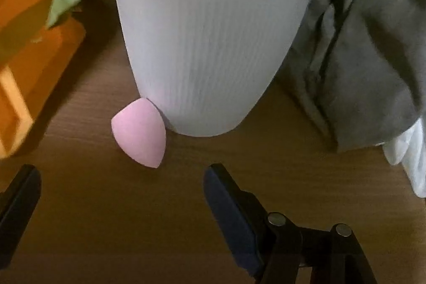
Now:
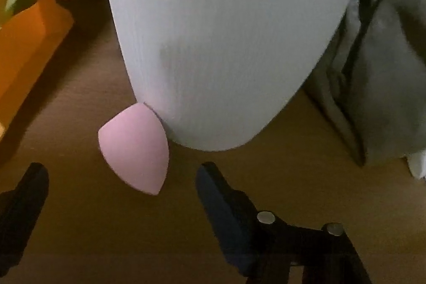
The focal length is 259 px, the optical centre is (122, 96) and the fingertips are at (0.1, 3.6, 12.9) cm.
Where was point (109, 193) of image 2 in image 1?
[119, 170]
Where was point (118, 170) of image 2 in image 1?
[126, 150]
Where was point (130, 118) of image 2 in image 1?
[136, 110]
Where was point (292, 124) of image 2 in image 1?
[268, 114]
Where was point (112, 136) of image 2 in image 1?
[122, 123]
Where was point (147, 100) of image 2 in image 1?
[150, 97]
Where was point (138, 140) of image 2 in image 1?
[142, 126]
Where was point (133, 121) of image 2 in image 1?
[139, 112]
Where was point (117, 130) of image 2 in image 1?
[125, 119]
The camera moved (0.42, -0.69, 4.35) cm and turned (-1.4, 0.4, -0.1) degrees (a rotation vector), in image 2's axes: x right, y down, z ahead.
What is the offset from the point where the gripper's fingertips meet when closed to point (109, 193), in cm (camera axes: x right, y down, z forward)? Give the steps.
Match in image 1: (119, 170)
Lens distortion: too large to triangulate
Estimated depth ~ 14.4 cm
Right of the camera ~ -0.7 cm
Down from the camera ~ 5.7 cm
From the fingertips = (right, down, depth) - fingertips = (-0.7, 5.7, 14.4) - (0.1, 3.6, 12.9) = (-0.8, 2.1, 1.5) cm
Between the fingers? no
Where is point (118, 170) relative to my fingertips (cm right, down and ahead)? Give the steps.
Match in image 1: (126, 150)
Lens distortion: small
Without the rotation = (126, 150) rotated by (1.4, -0.4, 0.1) degrees = (124, 143)
Shift in y = 143 - 170 = -27 px
Pixels from centre = 143 - 96 = 47 px
Depth = (focal length * move down - pixels from centre * move ahead) / shift = (259 * (-0.69) - 47 * 4.35) / (-27) = (-178.71 - 204.45) / (-27) = -383.16 / (-27) = 14.2 cm
Right of the camera = (x - centre x) * depth / focal length = (118 - 122) * 14.2 / 259 = -0.2 cm
Down from the camera = (y - centre y) * depth / focal length = (170 - 96) * 14.2 / 259 = 4.1 cm
From the fingertips = (right, down, depth) - fingertips = (-0.2, 4.1, 14.2) - (0.1, 3.6, 12.9) = (-0.3, 0.5, 1.3) cm
Between the fingers? maybe
